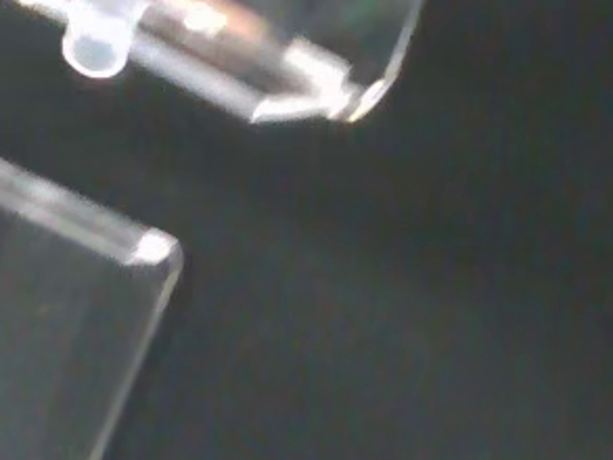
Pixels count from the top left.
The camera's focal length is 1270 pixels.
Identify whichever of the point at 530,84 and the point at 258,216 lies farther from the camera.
That's the point at 530,84.
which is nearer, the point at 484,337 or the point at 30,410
I'd say the point at 30,410.
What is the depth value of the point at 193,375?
Roughly 34.0 centimetres from the viewpoint.
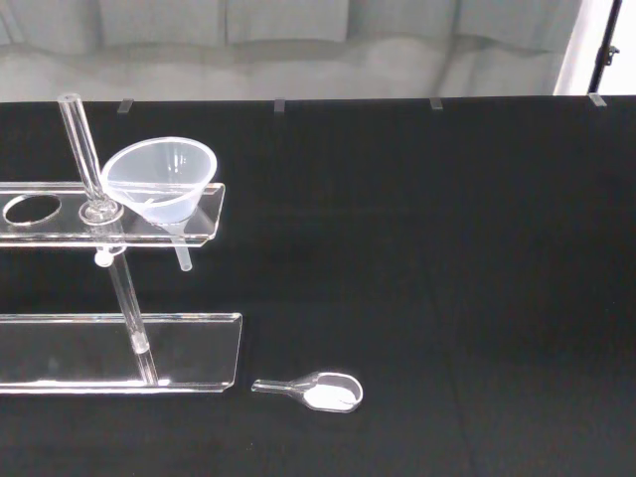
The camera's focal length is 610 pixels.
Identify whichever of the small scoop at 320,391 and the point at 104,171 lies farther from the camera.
That's the small scoop at 320,391.
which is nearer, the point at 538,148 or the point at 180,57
I'd say the point at 538,148.
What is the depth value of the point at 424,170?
Roughly 88.9 centimetres from the viewpoint.
